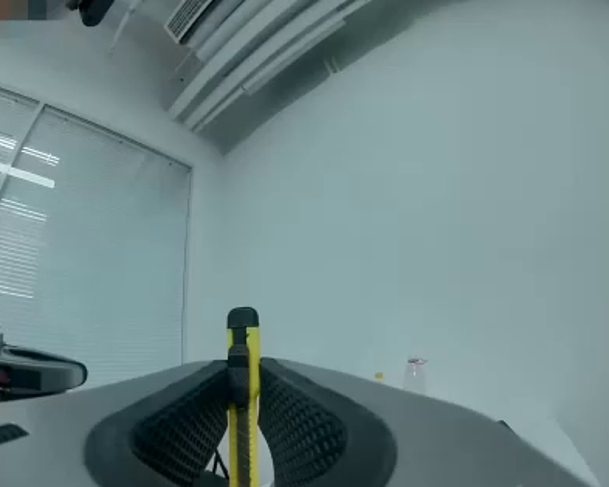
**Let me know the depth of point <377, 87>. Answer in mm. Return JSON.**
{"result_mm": 1161}

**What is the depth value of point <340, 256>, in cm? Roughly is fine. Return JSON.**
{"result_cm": 110}

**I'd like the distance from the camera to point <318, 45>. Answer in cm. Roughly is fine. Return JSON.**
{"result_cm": 149}

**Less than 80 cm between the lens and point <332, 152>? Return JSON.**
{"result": false}

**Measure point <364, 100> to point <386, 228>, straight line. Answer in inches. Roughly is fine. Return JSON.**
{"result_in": 29}

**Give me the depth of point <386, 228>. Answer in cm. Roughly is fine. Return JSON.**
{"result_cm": 101}

